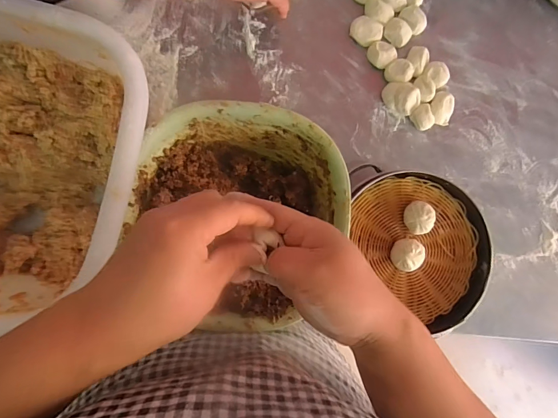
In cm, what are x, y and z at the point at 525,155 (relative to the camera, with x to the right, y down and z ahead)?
(35.5, -7.7, 50.9)

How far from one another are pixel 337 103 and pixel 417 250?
22.7 centimetres

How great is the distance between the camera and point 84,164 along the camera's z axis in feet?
1.362

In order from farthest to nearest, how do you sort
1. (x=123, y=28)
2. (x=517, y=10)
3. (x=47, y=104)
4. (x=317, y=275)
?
(x=517, y=10) > (x=123, y=28) > (x=47, y=104) > (x=317, y=275)

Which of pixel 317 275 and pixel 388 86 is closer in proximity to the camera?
pixel 317 275

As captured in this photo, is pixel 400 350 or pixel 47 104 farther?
pixel 47 104

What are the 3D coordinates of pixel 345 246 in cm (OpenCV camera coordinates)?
(4.6, 2.6, 24.8)

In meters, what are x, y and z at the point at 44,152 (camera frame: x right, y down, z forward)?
(-0.244, -0.059, 0.381)

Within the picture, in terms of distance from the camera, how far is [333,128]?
492 mm

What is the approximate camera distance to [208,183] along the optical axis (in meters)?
0.414

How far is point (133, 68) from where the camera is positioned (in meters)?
0.340

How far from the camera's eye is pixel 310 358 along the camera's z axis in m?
0.357

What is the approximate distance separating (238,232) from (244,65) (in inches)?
11.85

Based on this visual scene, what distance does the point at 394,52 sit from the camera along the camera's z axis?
1.599 feet

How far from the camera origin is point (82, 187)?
43.3 cm

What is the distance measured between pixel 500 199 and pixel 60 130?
0.558 meters

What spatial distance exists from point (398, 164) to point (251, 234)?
0.296 meters

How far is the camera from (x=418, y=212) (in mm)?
405

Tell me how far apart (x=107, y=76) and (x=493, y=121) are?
1.658 ft

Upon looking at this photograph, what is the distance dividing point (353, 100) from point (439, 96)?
119 millimetres

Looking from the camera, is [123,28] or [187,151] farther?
[123,28]

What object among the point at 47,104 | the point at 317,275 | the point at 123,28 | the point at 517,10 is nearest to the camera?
the point at 317,275

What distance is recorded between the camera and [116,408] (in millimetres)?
203
